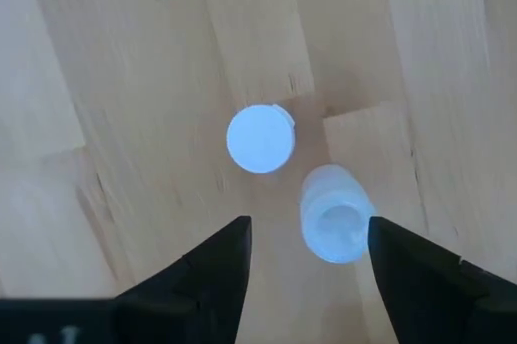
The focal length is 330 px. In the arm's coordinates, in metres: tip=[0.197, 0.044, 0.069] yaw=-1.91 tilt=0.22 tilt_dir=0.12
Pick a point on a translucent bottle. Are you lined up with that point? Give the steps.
Translucent bottle: pixel (334, 214)
Spot straight below the gripper: (312, 212)
Offset right in the image ≈ 0.009 m
Offset up in the image ≈ -0.001 m
Image right, in the arm's axes = (cos(yaw), sin(yaw)) = (cos(-1.91), sin(-1.91)) = (-0.333, -0.943)
Image up, in the arm's axes = (-sin(yaw), cos(yaw)) = (0.943, -0.333)
Move = offset right * image right + offset up * image up = 0.009 * (-0.333, -0.943) + (-0.001) * (0.943, -0.333) = (-0.004, -0.008) m
Goal = tip + move = (0.197, 0.044) + (-0.004, -0.008) = (0.193, 0.036) m
Distance to move = sqrt((-0.004)^2 + (-0.008)^2) = 0.009 m
Lined up (within 0.02 m)? 0.009 < 0.02, so yes
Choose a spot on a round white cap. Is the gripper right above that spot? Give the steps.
Round white cap: pixel (260, 138)
Spot straight below the gripper: (312, 212)
Offset right in the image ≈ -0.021 m
Offset up in the image ≈ 0.029 m
Image right, in the arm's axes = (cos(yaw), sin(yaw)) = (cos(-1.91), sin(-1.91)) = (-0.333, -0.943)
Image up, in the arm's axes = (-sin(yaw), cos(yaw)) = (0.943, -0.333)
Move = offset right * image right + offset up * image up = -0.021 * (-0.333, -0.943) + 0.029 * (0.943, -0.333) = (0.034, 0.010) m
Goal = tip + move = (0.197, 0.044) + (0.034, 0.010) = (0.231, 0.054) m
Distance to move = sqrt(0.034^2 + 0.010^2) = 0.035 m
Lined up (within 0.02 m)? 0.035 >= 0.02, so no
